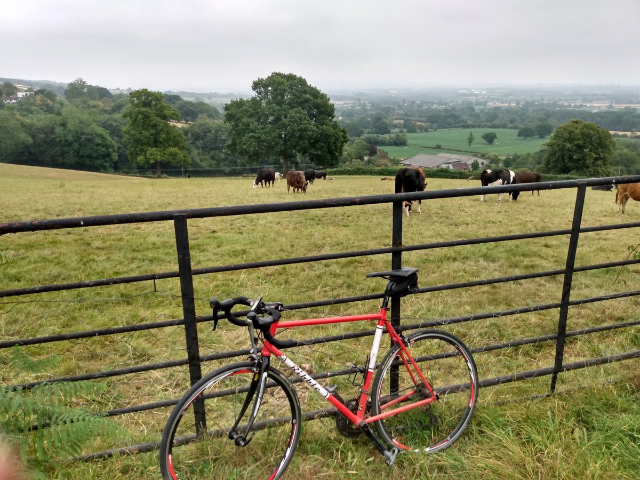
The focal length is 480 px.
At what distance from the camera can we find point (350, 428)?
288 centimetres

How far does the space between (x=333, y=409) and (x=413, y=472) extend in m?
0.64

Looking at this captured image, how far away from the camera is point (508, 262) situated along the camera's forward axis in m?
8.38

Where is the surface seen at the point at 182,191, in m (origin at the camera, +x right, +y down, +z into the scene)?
(-6.52, -2.32, 22.88)

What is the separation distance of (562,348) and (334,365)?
1.98 m

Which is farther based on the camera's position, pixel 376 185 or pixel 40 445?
pixel 376 185

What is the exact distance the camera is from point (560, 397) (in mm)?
3537

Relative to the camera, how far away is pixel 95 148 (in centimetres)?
5650

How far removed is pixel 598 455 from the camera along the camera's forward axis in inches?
113

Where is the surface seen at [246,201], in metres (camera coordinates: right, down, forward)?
(-2.69, -1.39, 17.56)

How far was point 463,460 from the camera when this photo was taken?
2.85 metres

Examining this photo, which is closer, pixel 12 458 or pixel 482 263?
pixel 12 458

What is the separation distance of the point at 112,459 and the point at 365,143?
73661mm

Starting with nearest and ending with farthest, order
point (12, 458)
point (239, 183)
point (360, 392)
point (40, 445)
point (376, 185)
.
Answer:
point (12, 458), point (40, 445), point (360, 392), point (376, 185), point (239, 183)

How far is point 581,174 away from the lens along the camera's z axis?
153 ft

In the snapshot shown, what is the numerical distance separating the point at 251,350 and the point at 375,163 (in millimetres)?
58297

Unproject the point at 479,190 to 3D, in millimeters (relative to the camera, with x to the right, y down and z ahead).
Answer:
(1072, -332, 3246)

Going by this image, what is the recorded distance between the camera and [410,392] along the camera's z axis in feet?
10.1

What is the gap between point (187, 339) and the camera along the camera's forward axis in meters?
2.88

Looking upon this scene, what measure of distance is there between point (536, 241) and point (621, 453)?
7673mm

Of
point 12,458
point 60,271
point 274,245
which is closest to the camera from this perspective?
point 12,458

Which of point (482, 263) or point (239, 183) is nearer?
point (482, 263)

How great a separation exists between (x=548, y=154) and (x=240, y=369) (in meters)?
54.9
